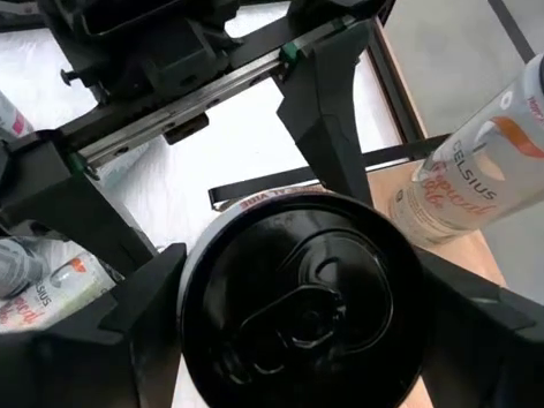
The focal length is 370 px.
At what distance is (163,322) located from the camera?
7.7 cm

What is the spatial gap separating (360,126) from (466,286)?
44.5cm

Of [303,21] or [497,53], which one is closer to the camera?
[303,21]

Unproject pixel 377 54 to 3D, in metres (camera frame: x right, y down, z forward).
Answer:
(0.149, -0.212, 0.536)

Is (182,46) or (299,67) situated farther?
(299,67)

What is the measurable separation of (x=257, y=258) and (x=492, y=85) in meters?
1.906

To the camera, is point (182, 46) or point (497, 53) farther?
point (497, 53)

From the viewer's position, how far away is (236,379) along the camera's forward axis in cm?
7.7

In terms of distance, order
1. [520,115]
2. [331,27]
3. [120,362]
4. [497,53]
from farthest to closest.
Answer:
[497,53] > [520,115] > [331,27] > [120,362]

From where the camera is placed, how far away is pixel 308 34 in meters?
0.152

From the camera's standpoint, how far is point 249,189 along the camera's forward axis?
0.262 metres

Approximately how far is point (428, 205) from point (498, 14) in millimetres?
2044

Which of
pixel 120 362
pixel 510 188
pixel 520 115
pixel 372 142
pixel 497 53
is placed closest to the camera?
pixel 120 362

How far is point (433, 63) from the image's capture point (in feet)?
5.458

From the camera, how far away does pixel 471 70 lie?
1665 millimetres

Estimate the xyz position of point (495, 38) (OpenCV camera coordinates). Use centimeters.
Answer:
(102.7, -76.3, 175.1)

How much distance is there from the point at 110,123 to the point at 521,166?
7.39 inches

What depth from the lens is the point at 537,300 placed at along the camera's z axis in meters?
1.315

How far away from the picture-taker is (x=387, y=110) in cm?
51.2

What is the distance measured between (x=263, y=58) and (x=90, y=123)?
7.1 cm

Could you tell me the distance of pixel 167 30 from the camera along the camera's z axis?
4.80 inches

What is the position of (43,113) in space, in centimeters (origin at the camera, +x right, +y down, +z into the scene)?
(-29.5, -11.6, 46.4)

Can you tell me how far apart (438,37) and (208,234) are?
197.3cm
